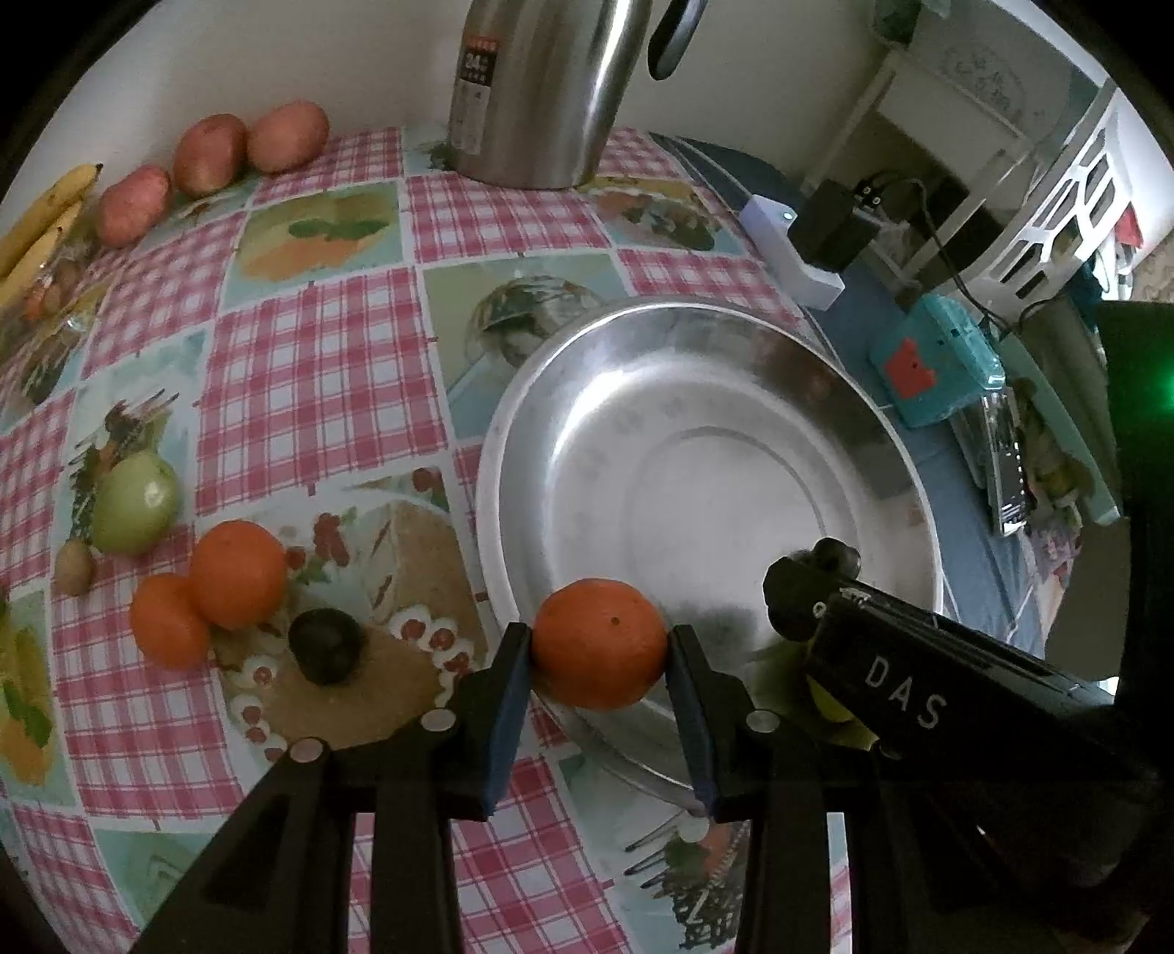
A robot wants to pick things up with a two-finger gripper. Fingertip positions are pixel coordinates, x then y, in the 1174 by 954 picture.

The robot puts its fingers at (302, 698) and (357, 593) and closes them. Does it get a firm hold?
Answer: Yes

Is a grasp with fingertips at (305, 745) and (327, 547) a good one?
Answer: Yes

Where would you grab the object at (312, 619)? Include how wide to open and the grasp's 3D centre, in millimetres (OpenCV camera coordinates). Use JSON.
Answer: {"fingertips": [[323, 717], [343, 581]], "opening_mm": 50, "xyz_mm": [-92, 46, 134]}

